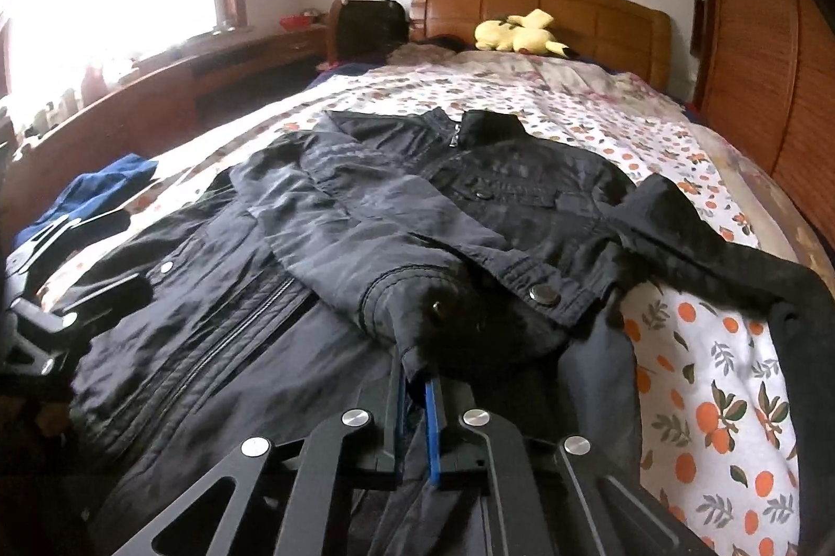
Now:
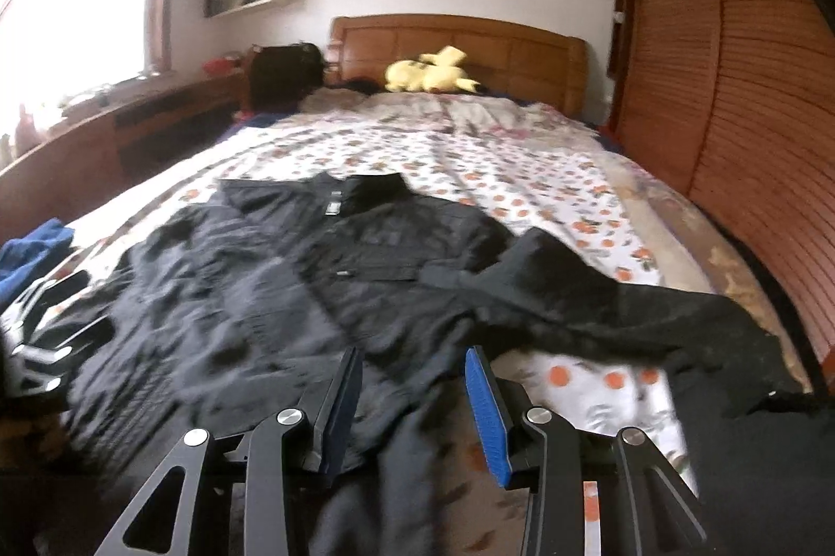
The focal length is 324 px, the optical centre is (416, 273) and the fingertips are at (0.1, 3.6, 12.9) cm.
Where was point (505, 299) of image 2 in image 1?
[643, 230]
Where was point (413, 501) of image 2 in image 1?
[616, 396]
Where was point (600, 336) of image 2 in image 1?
[724, 277]
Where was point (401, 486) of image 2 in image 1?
[602, 380]
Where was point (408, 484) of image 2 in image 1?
[608, 378]
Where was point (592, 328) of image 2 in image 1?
[718, 268]
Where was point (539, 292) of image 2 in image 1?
[671, 229]
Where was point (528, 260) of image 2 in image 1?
[658, 198]
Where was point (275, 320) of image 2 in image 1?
[425, 217]
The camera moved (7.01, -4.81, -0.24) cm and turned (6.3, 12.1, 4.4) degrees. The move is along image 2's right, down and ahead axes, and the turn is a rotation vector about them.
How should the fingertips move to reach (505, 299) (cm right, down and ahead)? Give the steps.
In image 1: (643, 230)
Lens distortion: too large to triangulate
Depth ≈ 28.9 cm
Right of the camera ≈ 8.1 cm
Down from the camera ≈ 2.4 cm
Offset = (right, down, depth) - fingertips = (8.1, 2.4, 28.9) - (0.1, 3.6, 12.9) = (8.0, -1.2, 16.0) cm
Between the fingers? no
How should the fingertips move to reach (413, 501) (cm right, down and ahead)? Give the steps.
In image 1: (616, 396)
Lens distortion: too large to triangulate
Depth ≈ 13.5 cm
Right of the camera ≈ -0.2 cm
Down from the camera ≈ 11.6 cm
Offset = (right, down, depth) - fingertips = (-0.2, 11.6, 13.5) - (0.1, 3.6, 12.9) = (-0.3, 8.0, 0.6) cm
Between the fingers? no
